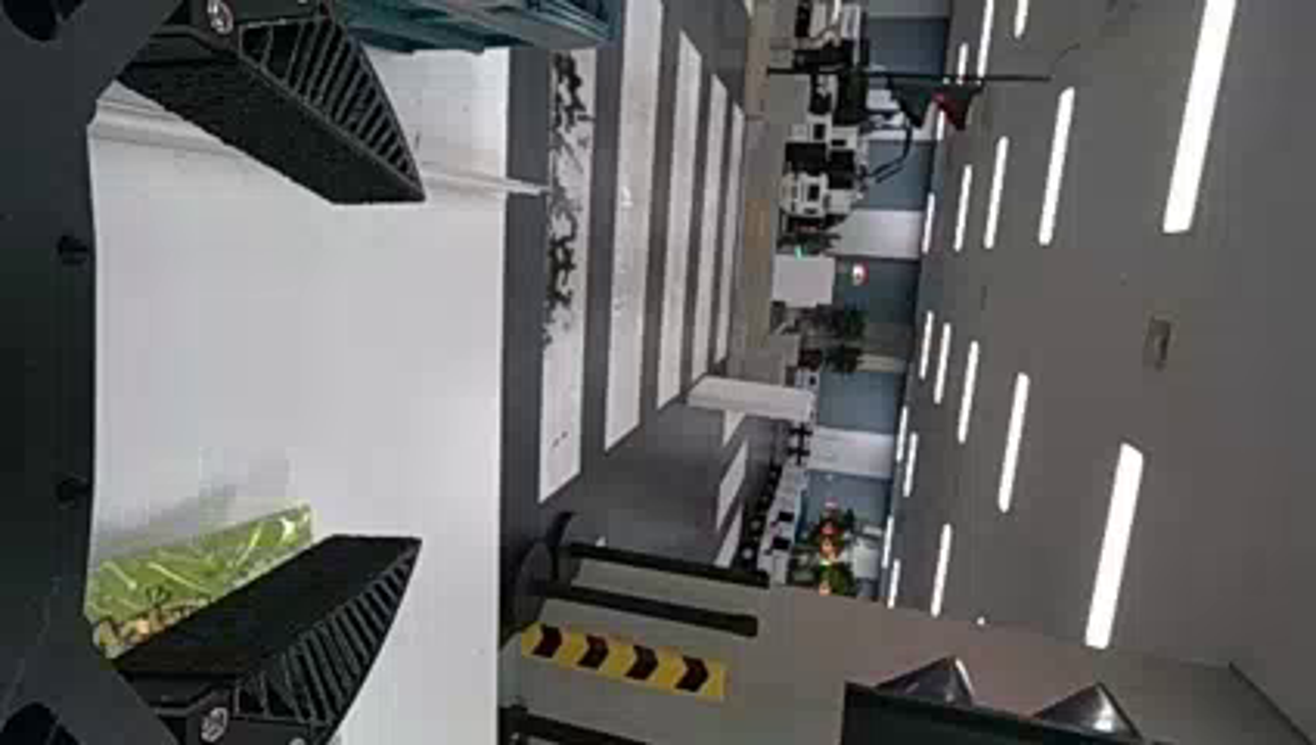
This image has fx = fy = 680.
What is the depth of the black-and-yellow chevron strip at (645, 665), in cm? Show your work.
Real span ≈ 77.5 cm
Endpoints: (522, 637), (724, 684)
Apparent span = √((724 − 522)² + (684 − 637)²) = 207 px
Distance from the camera = focal length × real span / apparent span = 680 × 77.5 / 207 = 254.6 cm
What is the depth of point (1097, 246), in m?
4.534
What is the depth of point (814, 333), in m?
14.223
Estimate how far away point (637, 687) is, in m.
2.408
